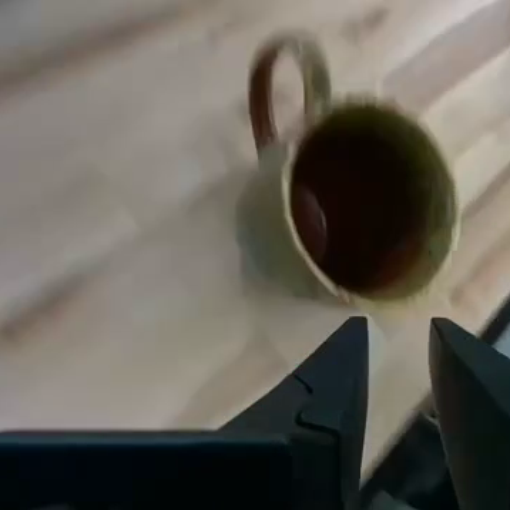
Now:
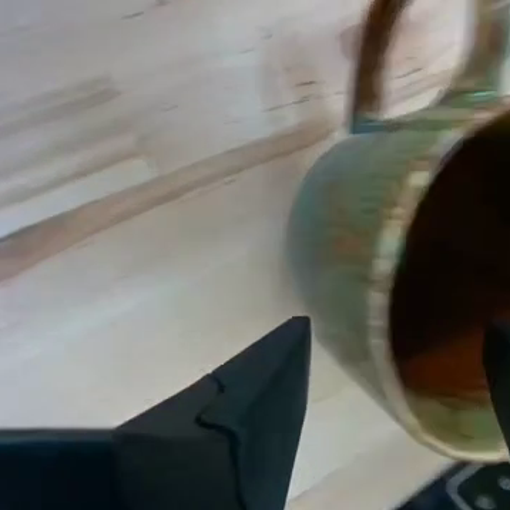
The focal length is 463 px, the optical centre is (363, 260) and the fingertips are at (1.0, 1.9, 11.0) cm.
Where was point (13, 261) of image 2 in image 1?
[61, 302]
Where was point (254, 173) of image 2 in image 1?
[205, 206]
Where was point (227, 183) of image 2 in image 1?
[188, 215]
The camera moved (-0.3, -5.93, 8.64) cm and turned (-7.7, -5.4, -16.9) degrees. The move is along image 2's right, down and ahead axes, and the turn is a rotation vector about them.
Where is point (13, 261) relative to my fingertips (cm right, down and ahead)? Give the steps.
In image 1: (61, 302)
Lens distortion: small
Without the rotation = (61, 302) rotated by (7.7, 5.4, 16.9) degrees = (127, 161)
Parallax in x = 127 − 13 = 114 px
Pixels from centre = 127 − 363 = -236 px
Depth = (focal length × move right − pixels from centre × move ahead) / parallax = (463 × (-0.3) − (-236) × 8.64) / 114 = (-138.9 − (-2039.04)) / 114 = 1900.14 / 114 = 16.7 cm
Right of the camera ≈ -12.8 cm
Down from the camera ≈ 0.0 cm
From the fingertips = (right, down, depth) − fingertips = (-12.8, 0.0, 16.7) − (1.0, 1.9, 11.0) = (-13.8, -1.9, 5.7) cm
Between the fingers? no
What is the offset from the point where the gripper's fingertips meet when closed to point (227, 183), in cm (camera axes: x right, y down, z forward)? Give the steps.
In image 1: (188, 215)
Lens distortion: small
Without the rotation = (188, 215) rotated by (7.7, 5.4, 16.9) degrees = (261, 111)
Parallax in y = 111 − 183 = -72 px
Pixels from centre = 111 − 260 = -149 px
Depth = (focal length × move down − pixels from centre × move ahead) / parallax = (463 × (-5.93) − (-149) × 8.64) / (-72) = (-2745.59 − (-1287.36)) / (-72) = -1458.23 / (-72) = 20.3 cm
Right of the camera = (x − centre x) × depth / focal length = (227 − 363) × 20.3 / 463 = -6.0 cm
Down from the camera = (y − centre y) × depth / focal length = (183 − 260) × 20.3 / 463 = -3.4 cm
From the fingertips = (right, down, depth) − fingertips = (-6.0, -3.4, 20.3) − (1.0, 1.9, 11.0) = (-7.0, -5.3, 9.3) cm
Between the fingers? no
